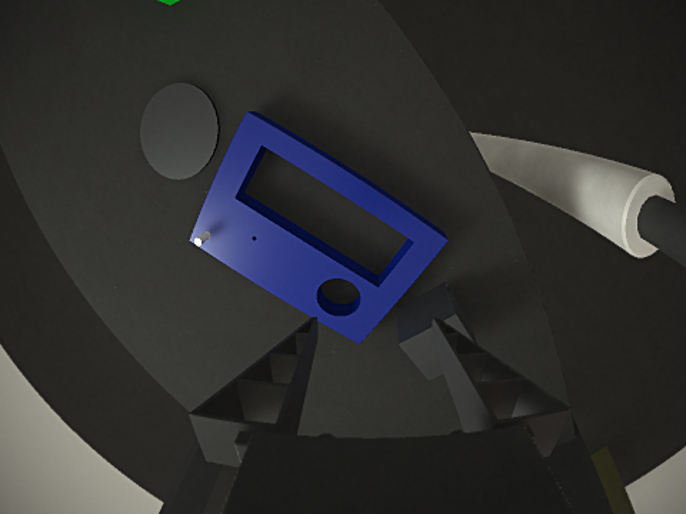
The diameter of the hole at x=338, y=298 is 40 mm.
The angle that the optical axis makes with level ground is 65 deg.
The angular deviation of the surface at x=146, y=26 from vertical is 90 deg.
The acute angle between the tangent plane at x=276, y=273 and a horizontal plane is 0 deg.
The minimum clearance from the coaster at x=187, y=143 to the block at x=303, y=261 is 18 mm.
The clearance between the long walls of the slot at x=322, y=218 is 51 mm.
